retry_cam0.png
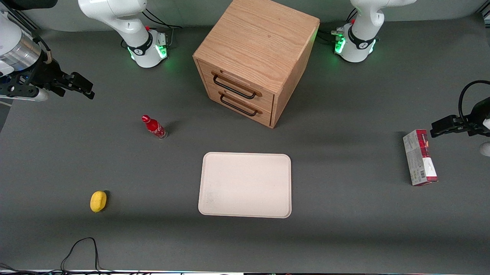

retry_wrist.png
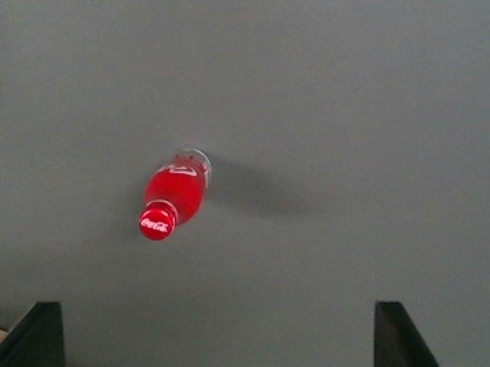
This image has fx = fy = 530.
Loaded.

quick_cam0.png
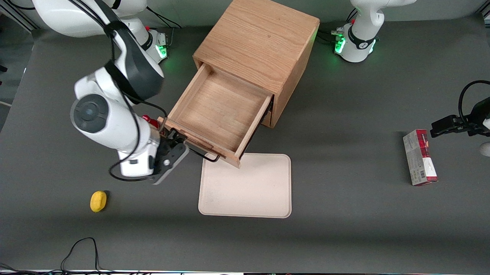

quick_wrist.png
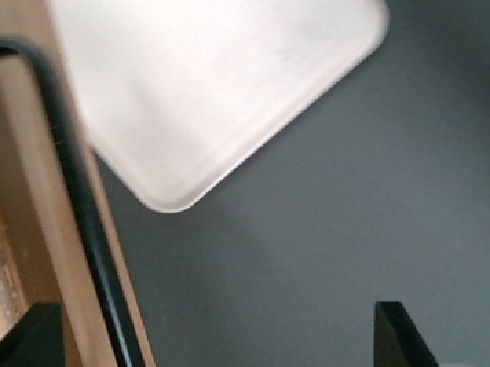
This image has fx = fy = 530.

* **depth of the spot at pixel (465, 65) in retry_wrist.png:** 57.0 cm
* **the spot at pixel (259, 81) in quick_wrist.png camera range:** 46.4 cm
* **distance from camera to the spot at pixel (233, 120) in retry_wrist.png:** 58.7 cm
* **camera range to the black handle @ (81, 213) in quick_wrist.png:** 18.4 cm
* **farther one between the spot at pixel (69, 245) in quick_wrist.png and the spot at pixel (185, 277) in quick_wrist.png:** the spot at pixel (185, 277) in quick_wrist.png
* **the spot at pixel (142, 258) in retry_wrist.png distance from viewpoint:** 62.7 cm
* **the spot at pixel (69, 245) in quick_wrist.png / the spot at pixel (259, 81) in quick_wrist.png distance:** 28.3 cm
